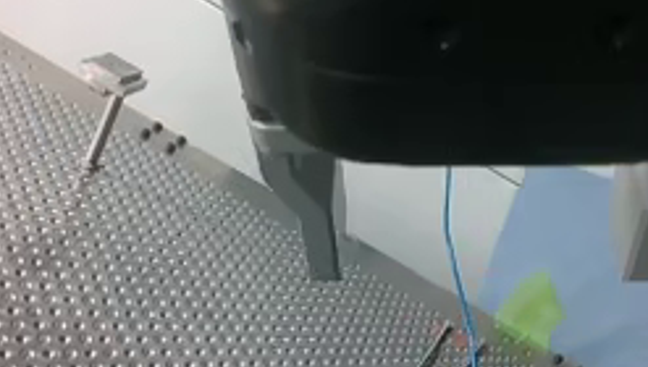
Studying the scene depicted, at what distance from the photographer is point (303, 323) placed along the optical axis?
0.726m

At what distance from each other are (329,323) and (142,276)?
0.175 m

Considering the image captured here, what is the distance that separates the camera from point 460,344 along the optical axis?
82.7cm

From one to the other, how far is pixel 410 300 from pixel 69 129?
389 millimetres

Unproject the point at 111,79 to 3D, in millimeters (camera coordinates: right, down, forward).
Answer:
(-177, -86, 707)

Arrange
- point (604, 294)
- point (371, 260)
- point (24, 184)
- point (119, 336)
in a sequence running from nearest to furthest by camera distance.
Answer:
point (119, 336)
point (24, 184)
point (371, 260)
point (604, 294)

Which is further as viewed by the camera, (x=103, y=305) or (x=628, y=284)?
(x=628, y=284)

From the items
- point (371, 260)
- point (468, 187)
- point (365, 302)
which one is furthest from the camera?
point (468, 187)

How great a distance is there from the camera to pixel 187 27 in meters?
1.375

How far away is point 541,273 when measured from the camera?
36.04 inches

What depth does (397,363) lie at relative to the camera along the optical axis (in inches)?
29.11

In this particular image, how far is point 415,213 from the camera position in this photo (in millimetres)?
1329

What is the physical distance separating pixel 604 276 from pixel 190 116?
2.432ft

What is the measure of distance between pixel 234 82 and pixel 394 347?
2.404ft

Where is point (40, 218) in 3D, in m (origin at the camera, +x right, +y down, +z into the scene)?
(-0.230, 0.030, 0.686)

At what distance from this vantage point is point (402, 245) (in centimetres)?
134.6

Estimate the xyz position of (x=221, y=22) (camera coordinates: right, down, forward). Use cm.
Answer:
(-16.5, -26.4, 136.1)

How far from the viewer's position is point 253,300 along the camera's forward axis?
723 mm

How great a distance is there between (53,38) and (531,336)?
96.6cm

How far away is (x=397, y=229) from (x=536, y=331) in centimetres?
44.4

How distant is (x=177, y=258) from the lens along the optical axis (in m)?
0.728

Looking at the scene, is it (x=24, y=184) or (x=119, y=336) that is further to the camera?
(x=24, y=184)

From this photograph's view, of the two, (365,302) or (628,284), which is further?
(628,284)
